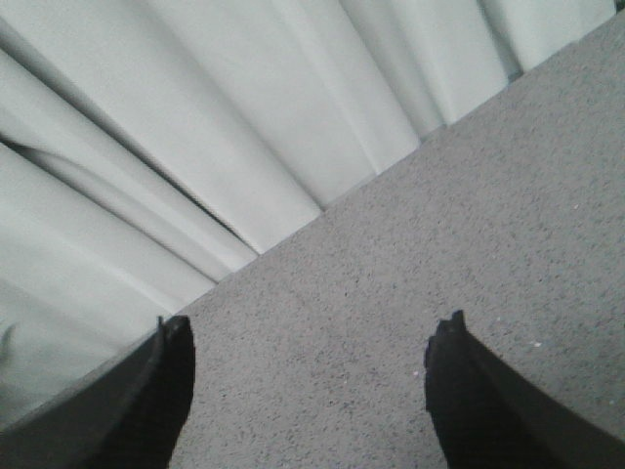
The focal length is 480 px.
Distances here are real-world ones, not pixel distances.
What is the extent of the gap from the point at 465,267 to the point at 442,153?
167mm

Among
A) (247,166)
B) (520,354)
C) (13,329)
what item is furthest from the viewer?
(13,329)

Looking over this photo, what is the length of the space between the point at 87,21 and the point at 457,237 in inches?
16.29

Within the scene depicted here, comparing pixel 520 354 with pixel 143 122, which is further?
pixel 143 122

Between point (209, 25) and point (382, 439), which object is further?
point (209, 25)

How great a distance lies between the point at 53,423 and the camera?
0.07 meters

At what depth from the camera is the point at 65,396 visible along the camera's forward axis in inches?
26.67

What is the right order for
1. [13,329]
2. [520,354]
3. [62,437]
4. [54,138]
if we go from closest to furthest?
1. [62,437]
2. [520,354]
3. [54,138]
4. [13,329]

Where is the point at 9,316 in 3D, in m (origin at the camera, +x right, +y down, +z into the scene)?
(-0.366, 0.121, 0.586)

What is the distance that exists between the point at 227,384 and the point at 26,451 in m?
0.53

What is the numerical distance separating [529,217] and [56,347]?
1.981ft

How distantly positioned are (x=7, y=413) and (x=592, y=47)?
0.92m

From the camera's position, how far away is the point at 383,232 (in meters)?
0.58

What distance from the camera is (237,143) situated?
0.53 meters

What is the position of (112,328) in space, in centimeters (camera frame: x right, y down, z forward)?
(-27.2, 15.4, 65.7)

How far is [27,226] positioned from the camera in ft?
1.67

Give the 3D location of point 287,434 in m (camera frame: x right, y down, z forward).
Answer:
(-0.026, 0.221, 0.489)

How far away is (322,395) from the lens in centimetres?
49.5

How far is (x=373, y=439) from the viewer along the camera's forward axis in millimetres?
446

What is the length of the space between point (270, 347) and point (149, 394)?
49.1 cm

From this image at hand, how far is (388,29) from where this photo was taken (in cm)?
52.9

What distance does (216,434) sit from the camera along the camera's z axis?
52.7cm

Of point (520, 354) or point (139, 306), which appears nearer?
point (520, 354)
